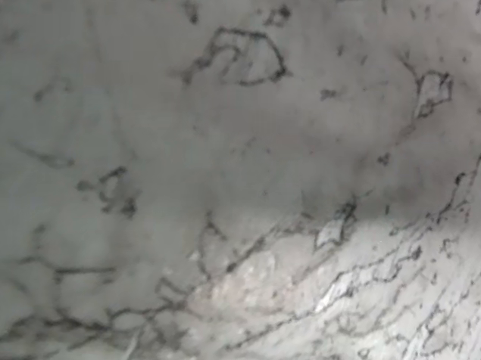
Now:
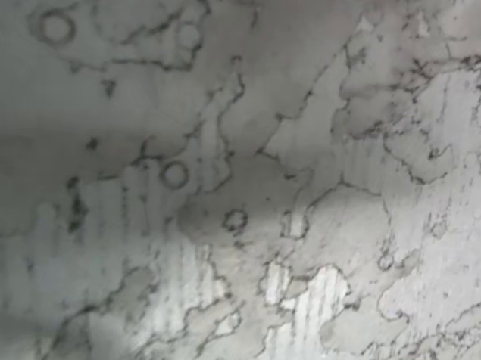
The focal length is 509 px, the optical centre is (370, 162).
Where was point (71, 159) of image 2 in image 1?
out of view
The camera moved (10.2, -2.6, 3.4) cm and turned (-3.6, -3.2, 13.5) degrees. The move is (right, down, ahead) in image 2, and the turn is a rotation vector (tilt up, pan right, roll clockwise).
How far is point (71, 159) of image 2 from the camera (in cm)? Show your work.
Match in image 1: out of view, so can't triangulate
Depth ≈ 8.9 cm
